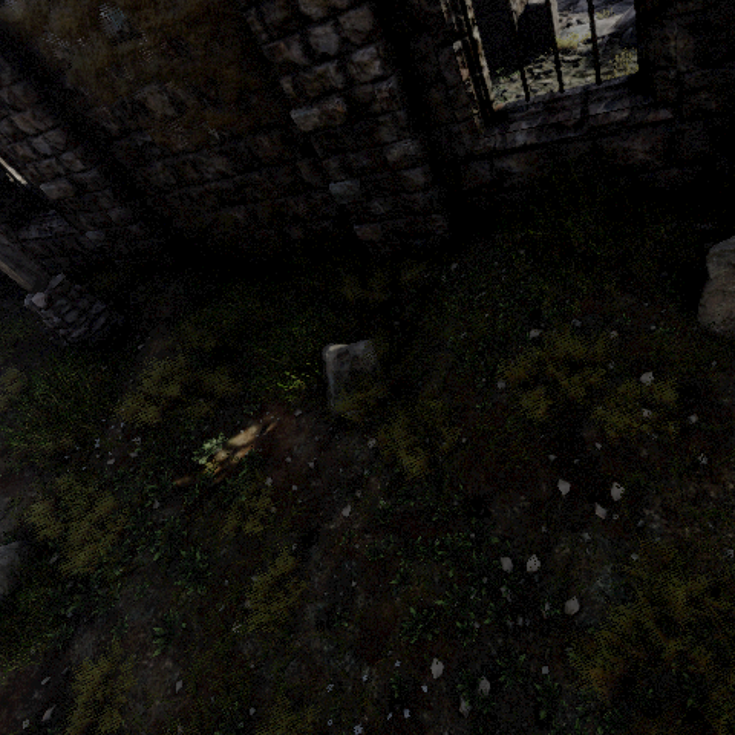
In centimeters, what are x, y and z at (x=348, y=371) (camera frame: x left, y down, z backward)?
(20, 2, -593)

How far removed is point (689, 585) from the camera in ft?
9.71

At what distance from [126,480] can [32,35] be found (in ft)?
19.0

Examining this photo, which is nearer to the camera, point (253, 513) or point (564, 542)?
point (564, 542)

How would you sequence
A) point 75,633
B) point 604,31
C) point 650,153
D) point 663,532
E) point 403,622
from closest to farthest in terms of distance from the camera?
point 663,532, point 403,622, point 650,153, point 75,633, point 604,31

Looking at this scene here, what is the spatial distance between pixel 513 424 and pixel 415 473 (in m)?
1.02

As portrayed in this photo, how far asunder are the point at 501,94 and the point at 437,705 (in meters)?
8.61

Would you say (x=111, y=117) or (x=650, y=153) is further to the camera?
(x=111, y=117)

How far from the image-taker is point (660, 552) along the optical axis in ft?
10.3

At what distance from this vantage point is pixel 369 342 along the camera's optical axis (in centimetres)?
600

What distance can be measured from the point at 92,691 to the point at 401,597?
299 cm

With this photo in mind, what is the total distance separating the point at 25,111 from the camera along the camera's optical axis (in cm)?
705

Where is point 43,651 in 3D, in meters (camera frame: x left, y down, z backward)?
(3.25, 2.85, -5.55)

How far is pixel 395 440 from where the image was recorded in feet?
17.0

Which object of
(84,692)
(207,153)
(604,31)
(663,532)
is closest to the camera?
(663,532)

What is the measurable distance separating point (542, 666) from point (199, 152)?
7.13 m

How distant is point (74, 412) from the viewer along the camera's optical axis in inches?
279

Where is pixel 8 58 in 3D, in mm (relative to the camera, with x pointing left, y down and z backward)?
(4771, -4156, -6646)

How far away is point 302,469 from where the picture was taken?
566 cm

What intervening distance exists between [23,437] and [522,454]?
22.3 ft

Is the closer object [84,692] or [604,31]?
[84,692]

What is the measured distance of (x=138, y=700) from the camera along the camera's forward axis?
479 centimetres

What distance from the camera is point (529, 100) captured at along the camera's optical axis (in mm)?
4967
